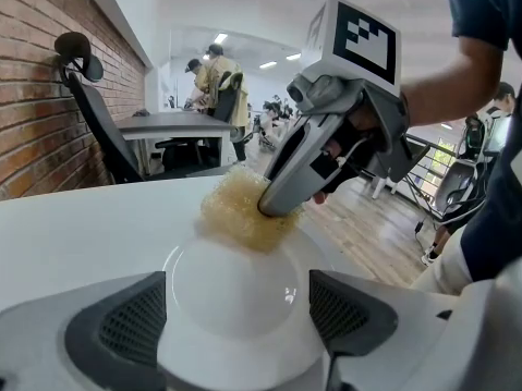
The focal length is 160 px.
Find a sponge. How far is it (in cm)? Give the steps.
Pixel: (239, 209)
Endpoints: (216, 186), (280, 242)
Apparent size = sqrt((280 - 216)^2 + (242 - 186)^2) = 85 px
Actual size: about 8.2 cm
Distance from the camera = focal length * actual size / apparent size = 160 * 8.2 / 85 = 15.4 cm
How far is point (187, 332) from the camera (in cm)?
7.8
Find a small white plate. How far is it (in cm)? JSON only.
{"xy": [234, 291], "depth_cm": 11.0}
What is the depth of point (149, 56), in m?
1.459
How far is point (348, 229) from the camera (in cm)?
136.1
